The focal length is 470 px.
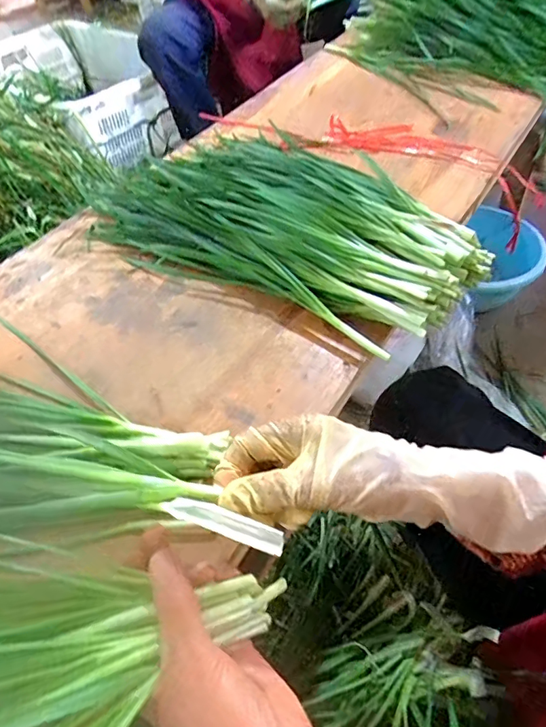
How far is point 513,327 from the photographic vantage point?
3.431ft

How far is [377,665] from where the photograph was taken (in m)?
0.44

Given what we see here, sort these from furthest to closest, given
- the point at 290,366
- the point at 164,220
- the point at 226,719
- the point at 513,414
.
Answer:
the point at 513,414 > the point at 164,220 > the point at 290,366 > the point at 226,719

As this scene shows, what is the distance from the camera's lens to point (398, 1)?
907 mm

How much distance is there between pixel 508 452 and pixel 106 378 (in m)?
0.34

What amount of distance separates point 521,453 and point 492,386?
681mm

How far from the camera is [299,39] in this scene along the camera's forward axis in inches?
51.69

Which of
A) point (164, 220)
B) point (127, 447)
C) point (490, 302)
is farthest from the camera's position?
point (490, 302)

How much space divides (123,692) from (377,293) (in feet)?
1.12

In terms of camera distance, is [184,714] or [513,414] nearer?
[184,714]

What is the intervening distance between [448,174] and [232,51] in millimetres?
1096

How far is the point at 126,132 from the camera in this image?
1.30 meters

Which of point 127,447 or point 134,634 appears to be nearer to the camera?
point 134,634

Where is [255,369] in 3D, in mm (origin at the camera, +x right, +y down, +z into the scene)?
(-16, 6, 436)

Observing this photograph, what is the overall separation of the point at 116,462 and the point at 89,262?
308 millimetres

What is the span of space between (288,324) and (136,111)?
3.701 feet

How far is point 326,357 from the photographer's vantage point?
0.44 metres

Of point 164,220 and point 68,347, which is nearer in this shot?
point 68,347

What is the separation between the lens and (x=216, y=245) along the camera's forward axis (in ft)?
1.71

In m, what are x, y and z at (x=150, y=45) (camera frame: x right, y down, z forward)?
(-0.313, -0.813, 1.204)

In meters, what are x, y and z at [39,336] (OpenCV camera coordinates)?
(-0.244, -0.029, 0.491)

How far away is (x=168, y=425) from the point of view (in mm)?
409

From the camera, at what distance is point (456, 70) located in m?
0.81
